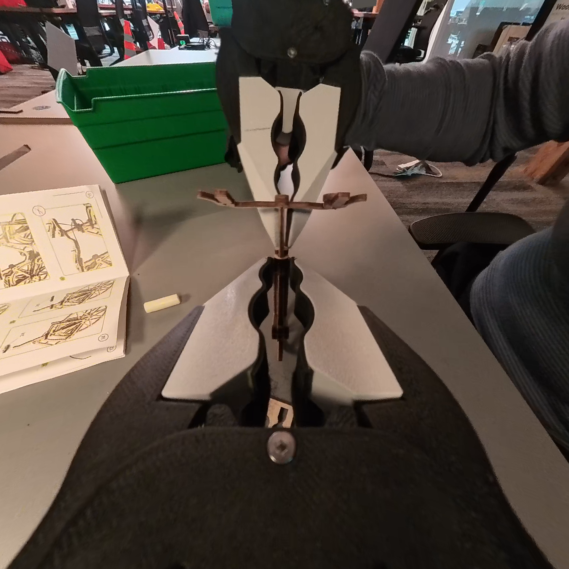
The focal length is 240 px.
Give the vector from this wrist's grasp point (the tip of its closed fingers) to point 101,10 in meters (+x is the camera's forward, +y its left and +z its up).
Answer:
(3.283, 2.634, 3.932)

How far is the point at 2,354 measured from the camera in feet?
0.545

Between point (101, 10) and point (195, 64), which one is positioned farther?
point (101, 10)

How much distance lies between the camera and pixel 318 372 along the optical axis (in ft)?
0.229

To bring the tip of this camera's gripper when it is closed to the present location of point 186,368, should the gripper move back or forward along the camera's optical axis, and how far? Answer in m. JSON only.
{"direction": "back", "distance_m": 0.081}

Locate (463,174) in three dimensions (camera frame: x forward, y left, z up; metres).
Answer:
(1.961, -1.467, 0.904)

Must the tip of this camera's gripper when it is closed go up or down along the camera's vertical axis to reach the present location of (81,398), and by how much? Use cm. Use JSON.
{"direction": "down", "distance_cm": 9.3}

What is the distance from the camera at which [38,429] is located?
0.494ft

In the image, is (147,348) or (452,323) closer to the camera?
(147,348)

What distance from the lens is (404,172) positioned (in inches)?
74.73

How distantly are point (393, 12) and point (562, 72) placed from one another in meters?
1.008

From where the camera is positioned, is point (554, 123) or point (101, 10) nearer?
point (554, 123)

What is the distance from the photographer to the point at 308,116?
0.479ft

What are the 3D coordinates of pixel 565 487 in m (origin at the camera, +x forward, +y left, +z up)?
(0.139, -0.164, -0.119)

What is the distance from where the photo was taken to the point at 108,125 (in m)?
0.297

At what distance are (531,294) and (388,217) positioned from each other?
165 millimetres

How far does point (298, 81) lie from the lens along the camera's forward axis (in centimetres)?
15.5

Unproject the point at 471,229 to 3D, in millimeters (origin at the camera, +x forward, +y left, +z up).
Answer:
(431, -338, 99)

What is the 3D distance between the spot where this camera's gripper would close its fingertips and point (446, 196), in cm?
206.3

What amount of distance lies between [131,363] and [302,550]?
18.6cm

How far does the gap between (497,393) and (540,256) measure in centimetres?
15.8

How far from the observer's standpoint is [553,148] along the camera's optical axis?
69.14 inches

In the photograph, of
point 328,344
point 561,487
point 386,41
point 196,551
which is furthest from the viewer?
point 386,41

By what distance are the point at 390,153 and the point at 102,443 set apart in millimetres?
2717

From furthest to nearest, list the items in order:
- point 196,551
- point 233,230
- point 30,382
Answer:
point 233,230 > point 30,382 > point 196,551

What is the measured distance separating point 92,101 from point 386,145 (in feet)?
1.103

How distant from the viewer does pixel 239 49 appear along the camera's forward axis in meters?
0.144
